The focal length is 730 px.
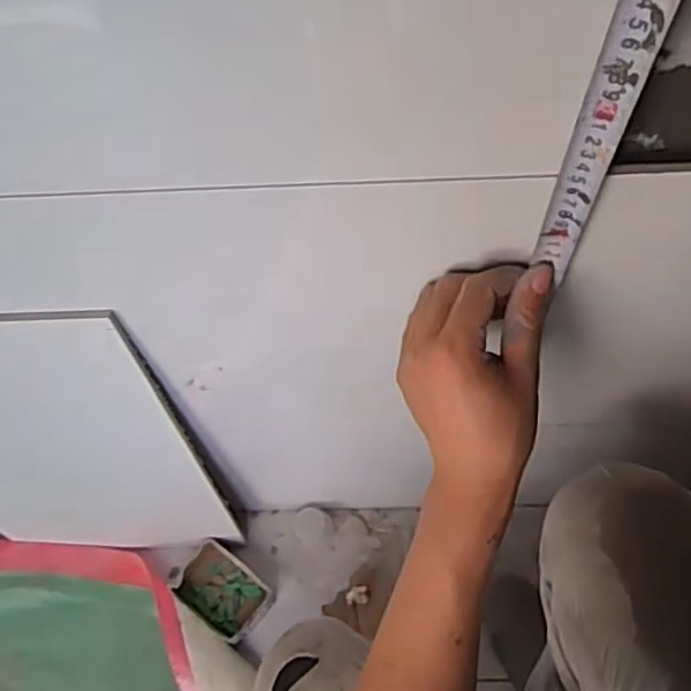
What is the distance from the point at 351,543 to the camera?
105.2 centimetres

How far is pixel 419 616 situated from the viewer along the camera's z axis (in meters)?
0.454

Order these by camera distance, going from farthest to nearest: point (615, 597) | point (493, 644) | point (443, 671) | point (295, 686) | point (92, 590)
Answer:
1. point (92, 590)
2. point (493, 644)
3. point (295, 686)
4. point (615, 597)
5. point (443, 671)

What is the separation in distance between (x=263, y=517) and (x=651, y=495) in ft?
2.139

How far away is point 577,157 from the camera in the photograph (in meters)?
0.382

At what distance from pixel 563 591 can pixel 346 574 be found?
53.3 centimetres

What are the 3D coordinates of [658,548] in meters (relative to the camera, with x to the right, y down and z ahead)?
(0.224, 0.146, 0.524)

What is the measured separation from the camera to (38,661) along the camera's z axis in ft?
3.334

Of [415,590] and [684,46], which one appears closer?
[684,46]

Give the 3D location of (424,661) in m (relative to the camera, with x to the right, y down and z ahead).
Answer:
(0.048, 0.192, 0.445)

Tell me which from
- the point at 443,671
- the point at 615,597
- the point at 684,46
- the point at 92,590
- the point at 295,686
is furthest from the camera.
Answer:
the point at 92,590

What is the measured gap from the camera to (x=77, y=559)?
3.579 feet

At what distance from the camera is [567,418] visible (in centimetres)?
81.0

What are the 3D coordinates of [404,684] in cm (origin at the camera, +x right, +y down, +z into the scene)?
(3.6, 20.5, 44.2)

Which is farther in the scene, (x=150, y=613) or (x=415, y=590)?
(x=150, y=613)

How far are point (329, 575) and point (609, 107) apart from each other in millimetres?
824

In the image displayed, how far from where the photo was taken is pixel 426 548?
467mm

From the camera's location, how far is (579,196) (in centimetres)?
41.0

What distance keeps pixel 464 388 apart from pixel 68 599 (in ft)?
2.698

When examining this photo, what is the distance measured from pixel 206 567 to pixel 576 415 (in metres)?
0.554

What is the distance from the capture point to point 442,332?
1.498ft

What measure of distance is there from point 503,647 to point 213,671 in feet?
1.228
